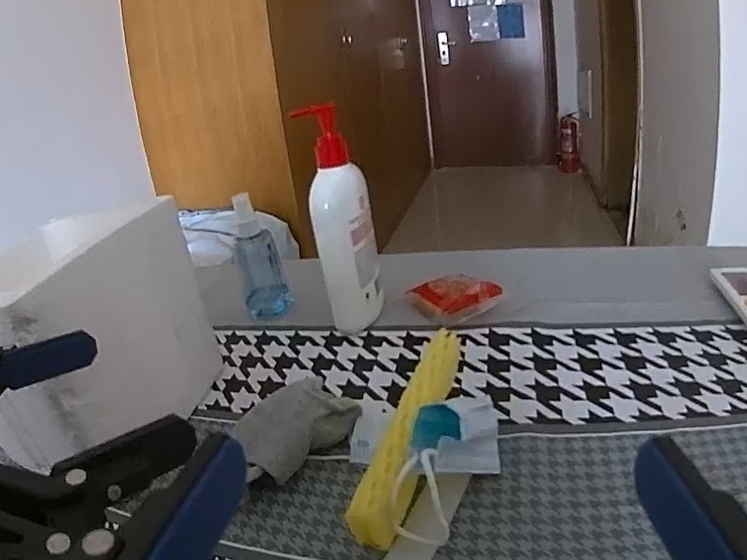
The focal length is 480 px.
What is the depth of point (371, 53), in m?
2.251
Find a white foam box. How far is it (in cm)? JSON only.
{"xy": [86, 310], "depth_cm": 23.9}
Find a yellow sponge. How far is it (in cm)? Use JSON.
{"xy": [411, 440], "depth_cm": 21.9}
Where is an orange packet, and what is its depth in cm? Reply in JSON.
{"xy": [455, 294], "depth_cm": 43.1}
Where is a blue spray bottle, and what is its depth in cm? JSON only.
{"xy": [258, 271], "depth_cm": 45.2}
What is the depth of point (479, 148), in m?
3.814
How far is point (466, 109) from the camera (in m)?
3.667
